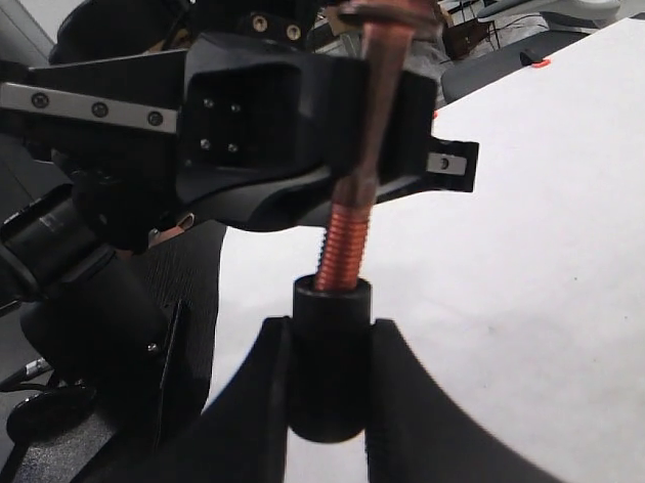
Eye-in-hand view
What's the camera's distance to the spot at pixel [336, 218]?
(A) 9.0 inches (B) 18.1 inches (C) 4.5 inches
(C)
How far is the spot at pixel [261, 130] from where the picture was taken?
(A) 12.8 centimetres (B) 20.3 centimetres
(A)
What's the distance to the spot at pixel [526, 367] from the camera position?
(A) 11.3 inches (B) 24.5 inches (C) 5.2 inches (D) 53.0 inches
(A)
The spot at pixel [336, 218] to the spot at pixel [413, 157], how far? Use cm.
2.2 centimetres
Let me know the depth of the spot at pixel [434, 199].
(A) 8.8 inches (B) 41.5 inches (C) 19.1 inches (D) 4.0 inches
(C)
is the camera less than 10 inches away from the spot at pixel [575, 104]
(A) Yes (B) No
(B)
